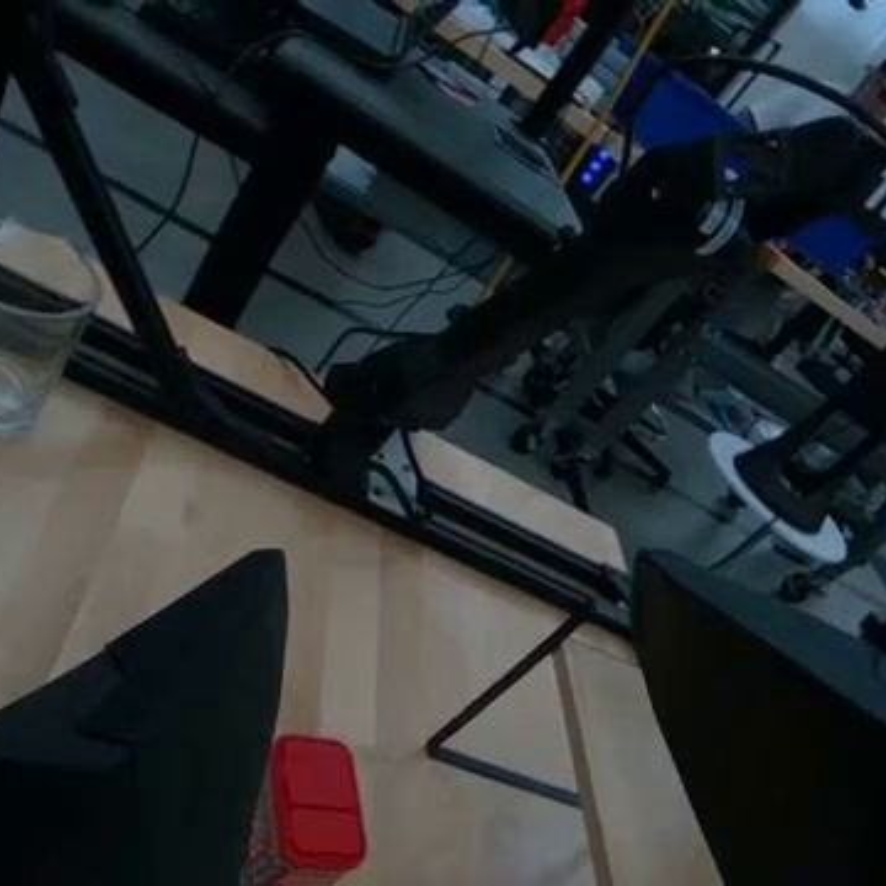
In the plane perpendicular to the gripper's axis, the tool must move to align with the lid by 1.7 inches to the left and 10.0 inches down.
